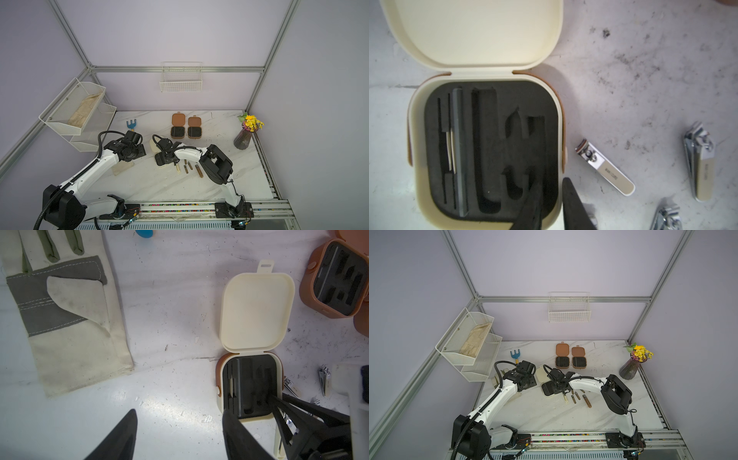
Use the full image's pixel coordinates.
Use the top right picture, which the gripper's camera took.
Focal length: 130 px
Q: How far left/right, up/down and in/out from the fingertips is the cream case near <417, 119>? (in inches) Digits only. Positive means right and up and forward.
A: (-3.7, 1.7, 0.6)
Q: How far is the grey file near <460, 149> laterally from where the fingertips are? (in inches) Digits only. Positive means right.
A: -2.6
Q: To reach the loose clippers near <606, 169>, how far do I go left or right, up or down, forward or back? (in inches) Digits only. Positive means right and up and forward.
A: (1.6, 0.3, 0.3)
